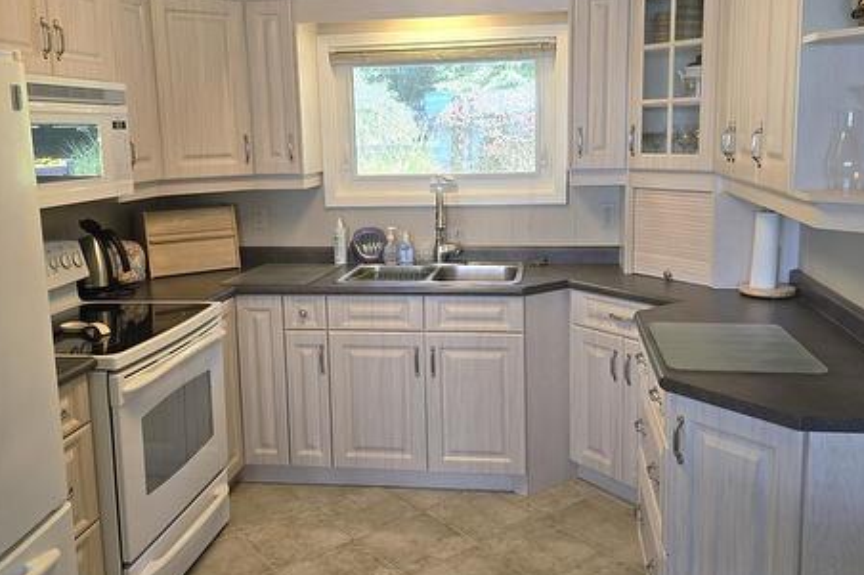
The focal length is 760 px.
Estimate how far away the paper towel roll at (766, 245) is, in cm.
279.1
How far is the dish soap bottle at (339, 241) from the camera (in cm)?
372.9
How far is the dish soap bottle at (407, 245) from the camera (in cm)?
365.0
